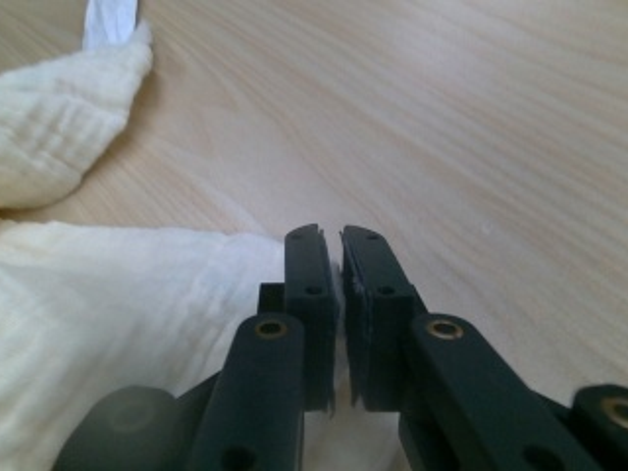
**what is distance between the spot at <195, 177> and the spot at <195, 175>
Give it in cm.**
0.1 cm.

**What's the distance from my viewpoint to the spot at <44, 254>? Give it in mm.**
135 mm.

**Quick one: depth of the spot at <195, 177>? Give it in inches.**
6.2 in.

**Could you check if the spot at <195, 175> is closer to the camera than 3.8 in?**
No.

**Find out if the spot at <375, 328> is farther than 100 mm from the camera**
No.

